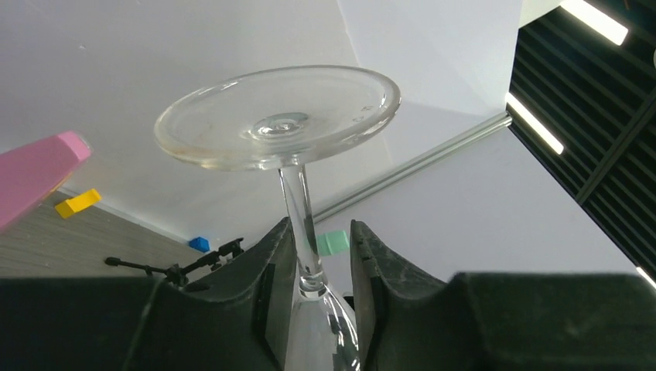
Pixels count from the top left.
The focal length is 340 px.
> How far must you still advance to be level with the pink block?
1. 184 mm 2. 109 mm
1. 184 mm
> Is the pink block to your left, gripper-wise?
1. No 2. Yes
2. Yes
